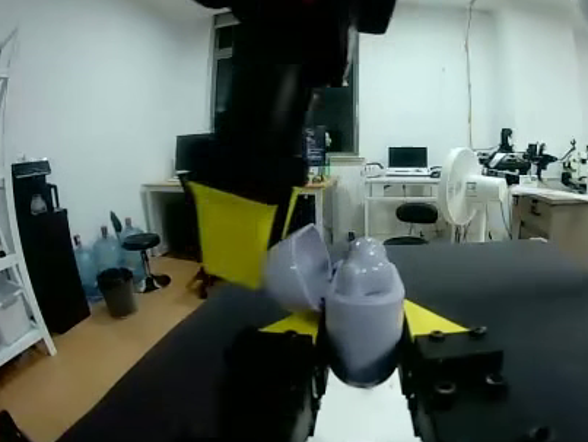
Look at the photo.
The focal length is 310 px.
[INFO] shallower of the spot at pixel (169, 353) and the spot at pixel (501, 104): the spot at pixel (169, 353)
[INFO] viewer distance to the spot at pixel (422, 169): 7.6 ft
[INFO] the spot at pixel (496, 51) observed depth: 6.7 ft
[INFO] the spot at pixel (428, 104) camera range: 7.9 ft
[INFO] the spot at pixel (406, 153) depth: 7.8 ft
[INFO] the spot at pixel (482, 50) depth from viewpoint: 6.9 ft
